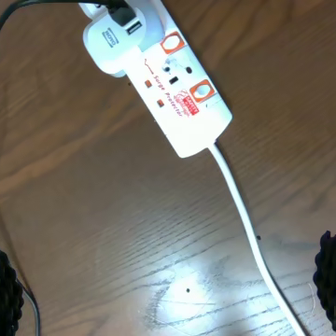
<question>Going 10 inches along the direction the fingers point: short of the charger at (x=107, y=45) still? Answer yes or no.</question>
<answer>No</answer>
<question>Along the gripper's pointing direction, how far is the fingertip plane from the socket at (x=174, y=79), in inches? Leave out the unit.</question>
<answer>8.8</answer>
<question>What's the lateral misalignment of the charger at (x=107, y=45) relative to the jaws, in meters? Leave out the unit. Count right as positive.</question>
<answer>-0.044</answer>
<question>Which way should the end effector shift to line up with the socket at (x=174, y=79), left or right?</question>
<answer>right</answer>
